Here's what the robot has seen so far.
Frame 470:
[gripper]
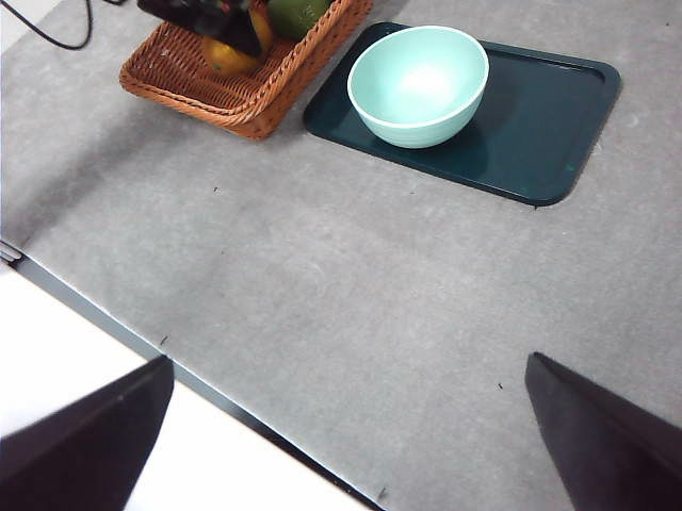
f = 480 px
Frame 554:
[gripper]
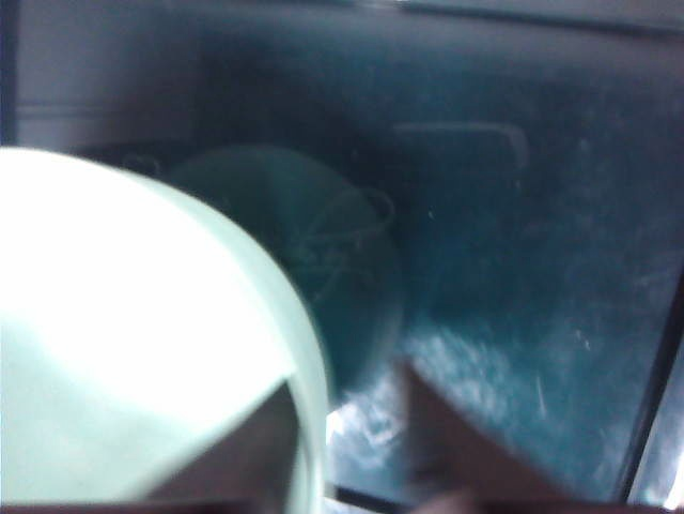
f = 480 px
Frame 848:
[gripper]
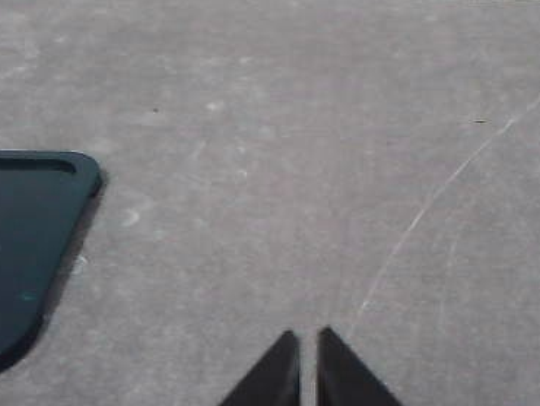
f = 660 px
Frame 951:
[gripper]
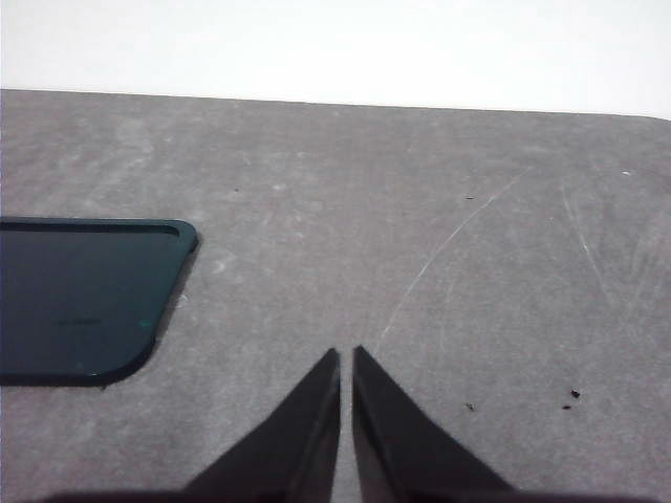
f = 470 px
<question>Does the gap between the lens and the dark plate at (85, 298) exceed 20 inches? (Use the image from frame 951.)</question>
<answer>no</answer>
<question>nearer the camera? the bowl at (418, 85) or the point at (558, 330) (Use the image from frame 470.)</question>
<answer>the point at (558, 330)</answer>
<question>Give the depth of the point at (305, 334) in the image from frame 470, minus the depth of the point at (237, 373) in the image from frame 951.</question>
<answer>4.6 inches</answer>
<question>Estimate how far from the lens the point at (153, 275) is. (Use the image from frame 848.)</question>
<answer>12.5 inches</answer>
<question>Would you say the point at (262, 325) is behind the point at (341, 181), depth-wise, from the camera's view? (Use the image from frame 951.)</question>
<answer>no</answer>
